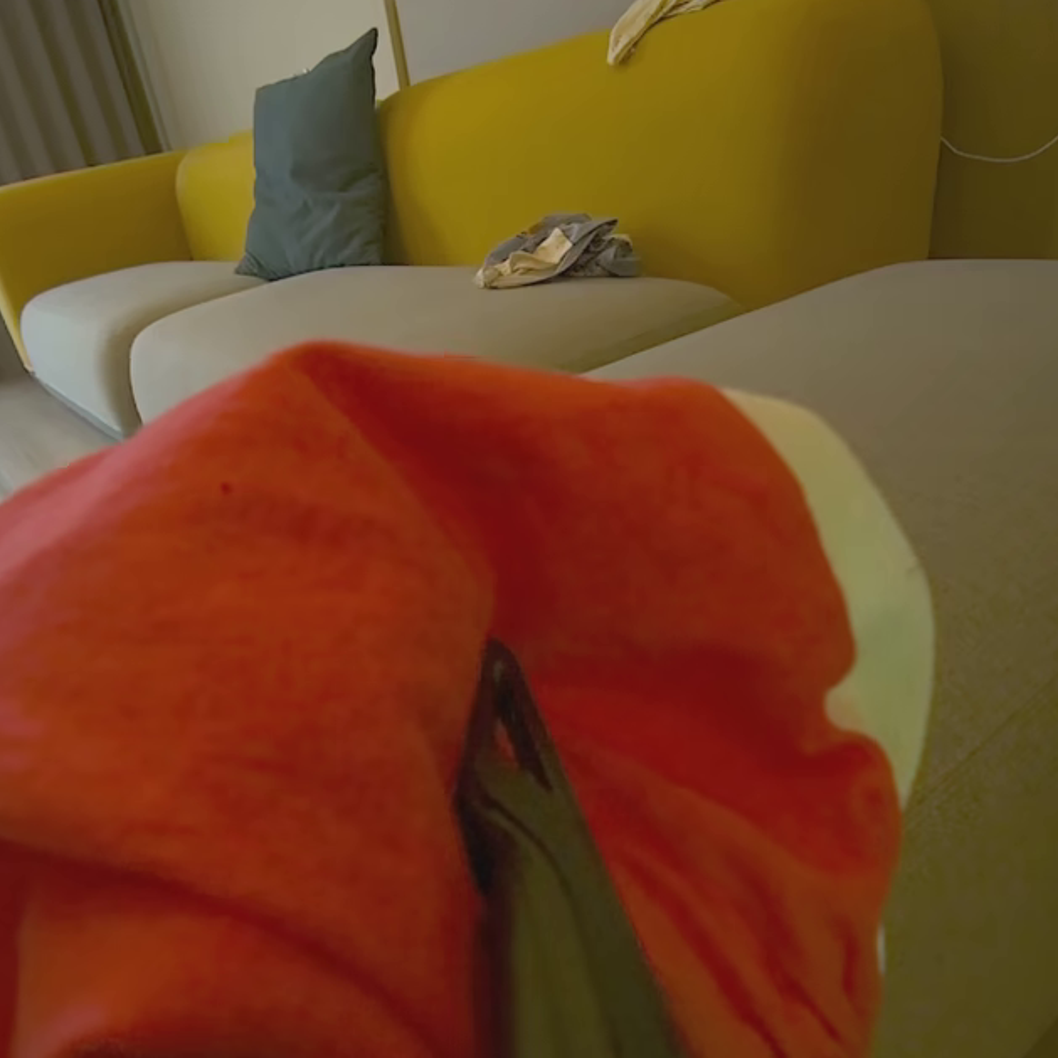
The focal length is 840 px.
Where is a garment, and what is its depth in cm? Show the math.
Position in the image: (574, 244)
Endpoints: (491, 254), (631, 241)
Size in pixels = √((631 - 491)² + (254 - 241)²) = 141 px
Actual size ≈ 19.0 cm
Distance = focal length · actual size / size in pixels = 840 · 19.0 / 141 = 113.2 cm
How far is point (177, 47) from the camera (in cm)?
292.3
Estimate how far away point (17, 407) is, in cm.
262.8
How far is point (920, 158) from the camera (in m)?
1.034
